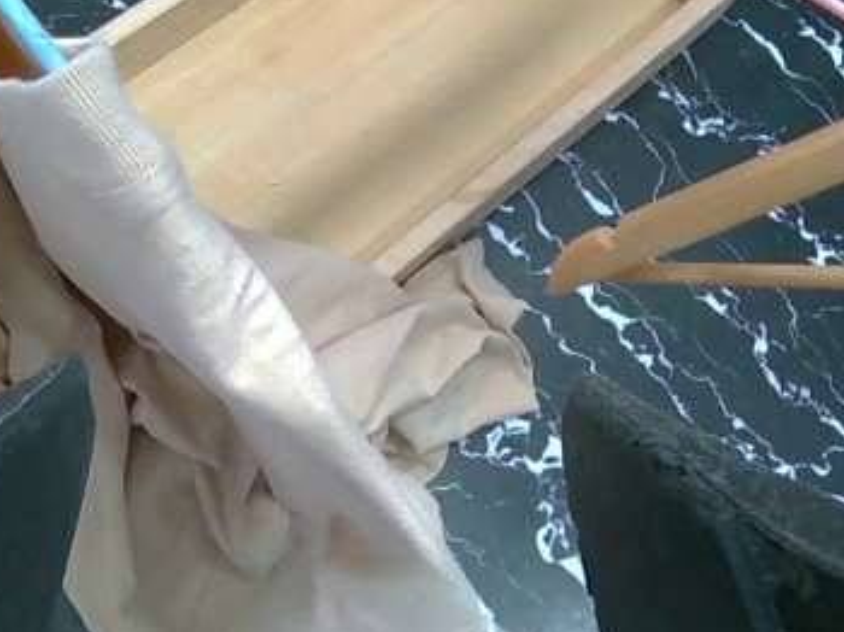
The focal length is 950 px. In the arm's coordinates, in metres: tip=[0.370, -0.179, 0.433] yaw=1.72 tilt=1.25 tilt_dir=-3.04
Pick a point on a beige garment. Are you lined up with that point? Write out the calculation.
Beige garment: at (283, 394)
Where the gripper would land if lowered straight down: (293, 442)
Error right in the image ≈ -0.003 m
Error up in the image ≈ 0.009 m
Image right, in the arm's axes = (cos(yaw), sin(yaw)) = (cos(1.72), sin(1.72)) = (-0.149, 0.989)
Image up, in the arm's axes = (-sin(yaw), cos(yaw)) = (-0.989, -0.149)
Move = error right * image right + error up * image up = -0.003 * (-0.149, 0.989) + 0.009 * (-0.989, -0.149) = (-0.008, -0.004) m
New position = tip + move = (0.370, -0.179) + (-0.008, -0.004) = (0.362, -0.183) m
Distance to move = sqrt((-0.008)^2 + (-0.004)^2) = 0.009 m
Lined up (within 0.02 m)? 0.009 < 0.02, so yes
